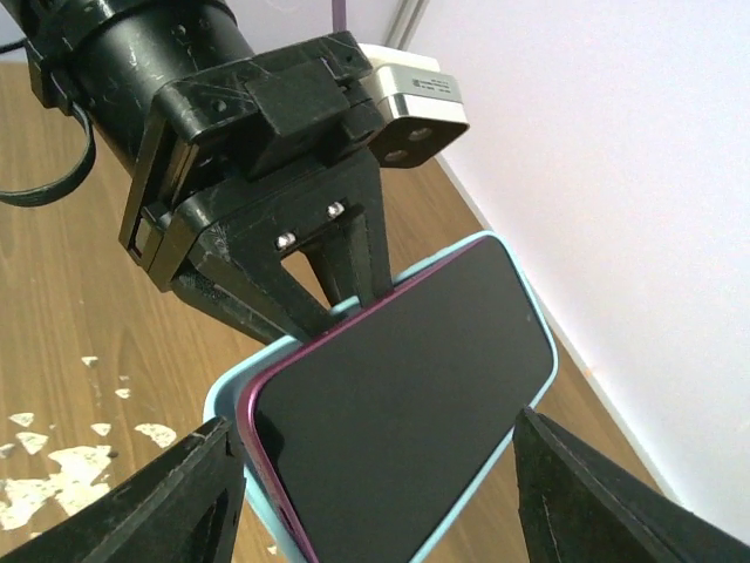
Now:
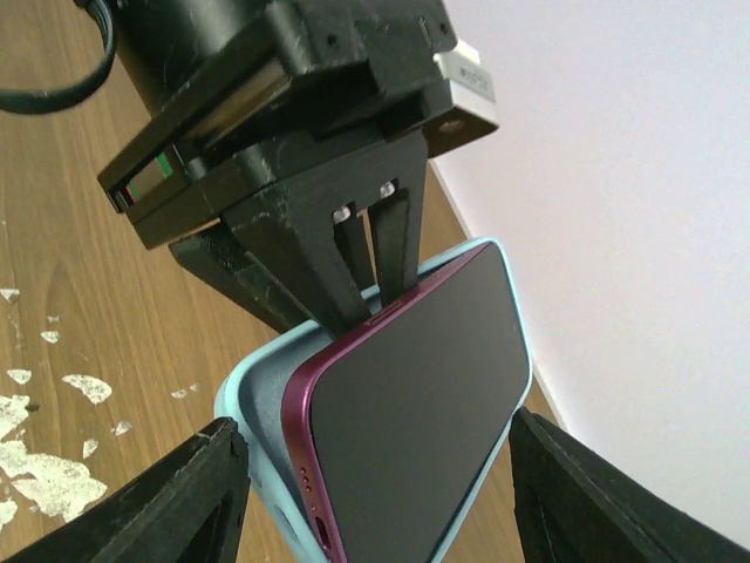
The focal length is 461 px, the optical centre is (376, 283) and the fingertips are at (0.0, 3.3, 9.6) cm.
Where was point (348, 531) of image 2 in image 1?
[312, 526]
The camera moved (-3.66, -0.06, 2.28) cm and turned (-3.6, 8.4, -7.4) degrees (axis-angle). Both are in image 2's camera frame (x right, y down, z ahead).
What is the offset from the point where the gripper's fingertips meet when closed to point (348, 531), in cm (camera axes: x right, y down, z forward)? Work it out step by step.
Match in image 1: (312, 526)
Lens distortion: small
Corrected for the turn = (312, 526) rotated by (3.6, -8.4, 7.4) degrees = (215, 484)
Disparity in x = 215 - 348 = -133 px
Pixels from centre = 215 - 376 = -161 px
Depth = (focal length * move right - pixels from centre * move ahead) / disparity = (461 * (-3.66) - (-161) * 2.28) / (-133) = (-1687.26 - (-367.08)) / (-133) = -1320.18 / (-133) = 9.9 cm
Right of the camera = (x - centre x) * depth / focal length = (348 - 376) * 9.9 / 461 = -0.6 cm
Down from the camera = (y - centre y) * depth / focal length = (531 - 283) * 9.9 / 461 = 5.3 cm
From the fingertips = (right, down, depth) - fingertips = (-0.6, 5.3, 9.9) - (0.0, 3.3, 9.6) = (-0.6, 2.0, 0.3) cm
If I closed now, would that point be between the fingertips? no
